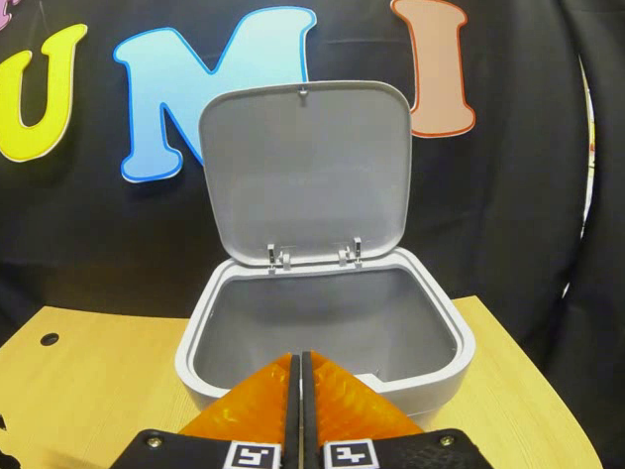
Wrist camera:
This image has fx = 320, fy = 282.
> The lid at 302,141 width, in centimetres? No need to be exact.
20 centimetres.
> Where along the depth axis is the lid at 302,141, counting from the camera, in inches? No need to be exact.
11 inches.
